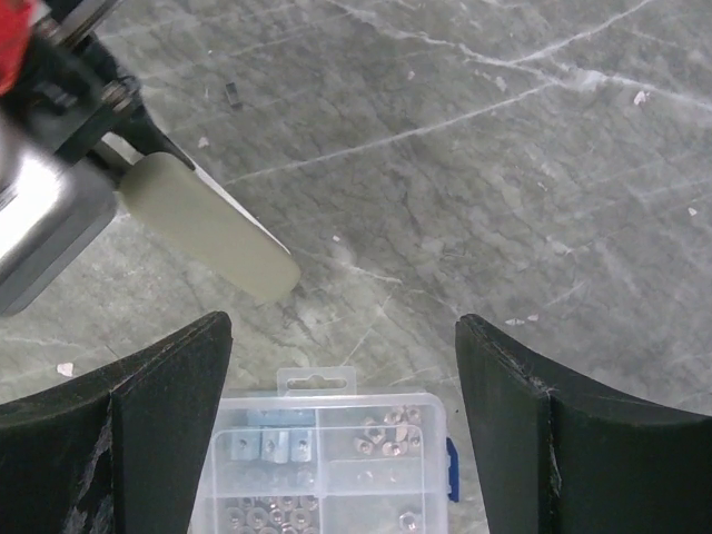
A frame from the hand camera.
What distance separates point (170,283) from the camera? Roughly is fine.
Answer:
292 mm
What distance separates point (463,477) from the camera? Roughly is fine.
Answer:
295 mm
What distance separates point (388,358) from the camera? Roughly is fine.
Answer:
293 mm
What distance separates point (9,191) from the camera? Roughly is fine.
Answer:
90 mm
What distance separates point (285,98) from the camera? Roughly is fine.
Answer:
290 mm
